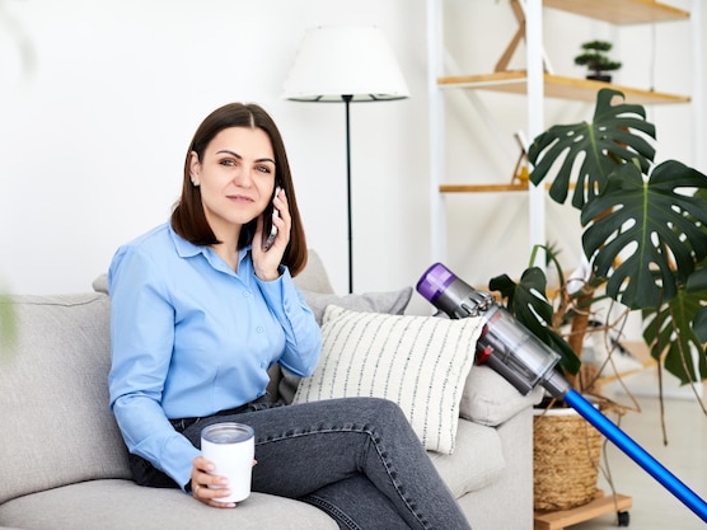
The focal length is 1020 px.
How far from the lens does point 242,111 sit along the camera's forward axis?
6.94ft

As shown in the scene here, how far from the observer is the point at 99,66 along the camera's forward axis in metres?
2.75

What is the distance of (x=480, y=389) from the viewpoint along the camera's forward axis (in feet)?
8.08

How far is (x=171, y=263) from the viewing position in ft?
6.44

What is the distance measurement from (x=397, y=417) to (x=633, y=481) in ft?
6.40

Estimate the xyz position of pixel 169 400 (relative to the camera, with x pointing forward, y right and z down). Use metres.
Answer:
(1.94, -0.35, 0.26)

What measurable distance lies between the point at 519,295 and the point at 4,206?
4.52 feet

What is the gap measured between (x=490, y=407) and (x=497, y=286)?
53 cm

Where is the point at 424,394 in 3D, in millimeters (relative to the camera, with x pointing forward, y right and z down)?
(2309, 160, 295)

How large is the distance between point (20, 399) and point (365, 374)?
0.81 m

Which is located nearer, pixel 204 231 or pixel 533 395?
pixel 204 231

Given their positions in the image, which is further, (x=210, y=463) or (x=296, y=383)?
(x=296, y=383)

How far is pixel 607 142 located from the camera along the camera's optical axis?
2.82 meters

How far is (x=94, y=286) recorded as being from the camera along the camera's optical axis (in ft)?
7.98

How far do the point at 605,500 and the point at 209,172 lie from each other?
1.68 metres

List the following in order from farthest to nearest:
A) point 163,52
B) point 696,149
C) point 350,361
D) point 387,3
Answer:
1. point 696,149
2. point 387,3
3. point 163,52
4. point 350,361

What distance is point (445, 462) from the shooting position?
2269 millimetres

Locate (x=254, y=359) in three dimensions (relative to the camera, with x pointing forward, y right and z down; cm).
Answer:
(201, -20, 19)

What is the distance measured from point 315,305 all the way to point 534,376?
23.4 inches

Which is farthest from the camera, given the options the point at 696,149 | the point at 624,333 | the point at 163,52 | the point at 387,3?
the point at 624,333

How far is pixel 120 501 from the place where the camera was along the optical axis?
1.73 meters

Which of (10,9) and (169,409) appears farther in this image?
(10,9)

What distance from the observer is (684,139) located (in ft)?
20.1
